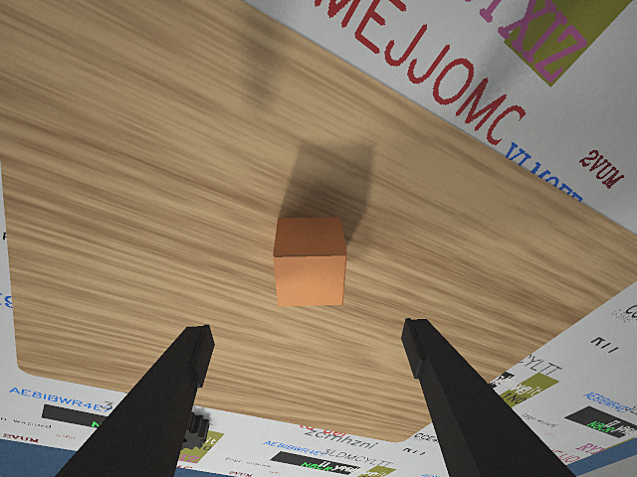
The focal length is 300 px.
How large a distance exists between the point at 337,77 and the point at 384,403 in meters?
0.288

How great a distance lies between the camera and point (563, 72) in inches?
5.22

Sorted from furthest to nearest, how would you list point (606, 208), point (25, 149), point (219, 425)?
point (219, 425) → point (606, 208) → point (25, 149)

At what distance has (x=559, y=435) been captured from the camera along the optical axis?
35.5 cm

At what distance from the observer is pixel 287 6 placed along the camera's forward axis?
0.379 ft

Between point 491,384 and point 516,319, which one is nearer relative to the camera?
point 516,319

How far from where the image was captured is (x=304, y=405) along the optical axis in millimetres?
289

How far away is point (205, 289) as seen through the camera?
0.198 m

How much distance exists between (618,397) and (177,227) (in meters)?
0.440

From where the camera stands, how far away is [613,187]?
0.167 meters

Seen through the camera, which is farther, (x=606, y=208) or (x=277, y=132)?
(x=606, y=208)

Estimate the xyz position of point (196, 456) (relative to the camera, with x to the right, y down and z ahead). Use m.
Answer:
(-0.140, 0.251, 0.347)

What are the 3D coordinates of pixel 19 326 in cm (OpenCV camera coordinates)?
(-20.8, 6.1, 21.0)

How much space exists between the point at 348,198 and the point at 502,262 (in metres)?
0.113

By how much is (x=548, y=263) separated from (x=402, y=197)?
11.6 centimetres

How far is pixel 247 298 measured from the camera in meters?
0.204

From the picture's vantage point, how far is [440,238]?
18.1 centimetres

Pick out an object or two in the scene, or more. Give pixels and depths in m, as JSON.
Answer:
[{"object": "cube", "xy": [310, 261], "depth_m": 0.143}]
